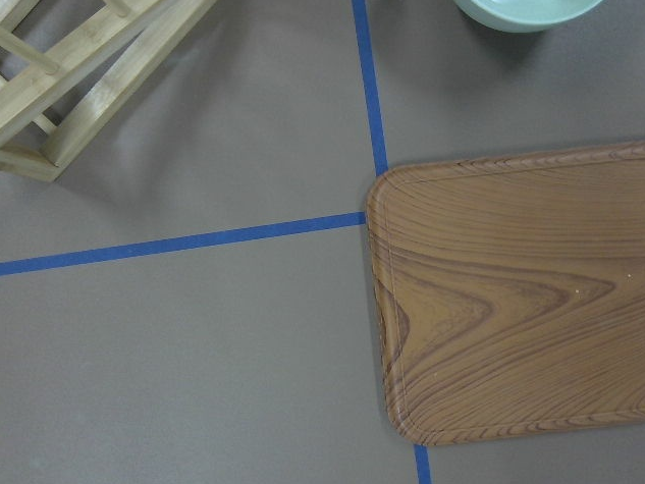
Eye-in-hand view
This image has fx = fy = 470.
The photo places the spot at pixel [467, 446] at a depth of thirty-seven centimetres.
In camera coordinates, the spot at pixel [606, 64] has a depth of thirty-seven centimetres.
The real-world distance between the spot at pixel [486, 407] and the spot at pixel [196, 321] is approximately twenty-four centimetres.
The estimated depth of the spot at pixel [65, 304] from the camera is thirty-seven centimetres.
